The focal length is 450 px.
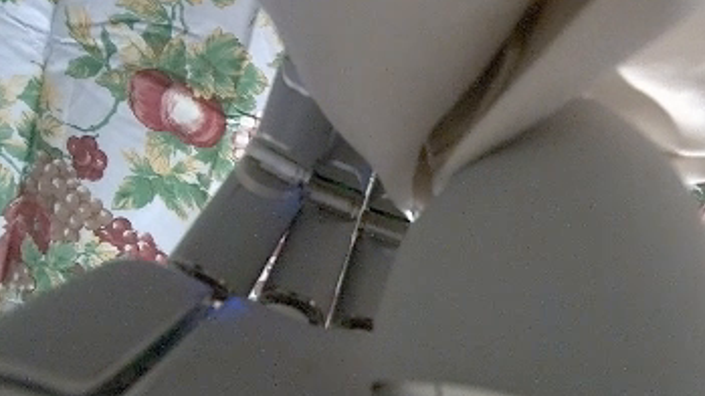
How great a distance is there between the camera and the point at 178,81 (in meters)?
0.492

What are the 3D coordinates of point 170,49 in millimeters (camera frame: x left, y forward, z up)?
(176, 490, 136)

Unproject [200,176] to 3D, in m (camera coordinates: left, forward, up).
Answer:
(0.157, 0.516, 0.020)

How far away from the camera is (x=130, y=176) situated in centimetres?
51.5

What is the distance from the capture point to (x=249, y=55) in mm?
486

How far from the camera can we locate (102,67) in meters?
0.500

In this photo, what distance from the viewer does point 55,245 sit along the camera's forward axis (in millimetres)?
539

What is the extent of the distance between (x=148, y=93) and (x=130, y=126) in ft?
0.120

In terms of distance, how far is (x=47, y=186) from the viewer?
0.529 m

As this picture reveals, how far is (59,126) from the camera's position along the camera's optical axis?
0.516m

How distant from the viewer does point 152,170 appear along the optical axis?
513 millimetres

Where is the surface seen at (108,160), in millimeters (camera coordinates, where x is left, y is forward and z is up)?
(245, 512, 34)

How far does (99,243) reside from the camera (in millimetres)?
534
